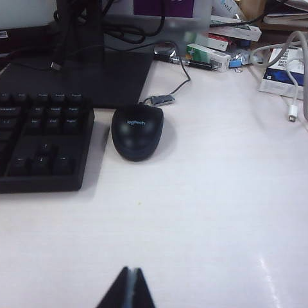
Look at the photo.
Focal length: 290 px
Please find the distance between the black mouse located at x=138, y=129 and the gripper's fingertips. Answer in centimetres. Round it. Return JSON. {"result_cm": 24}
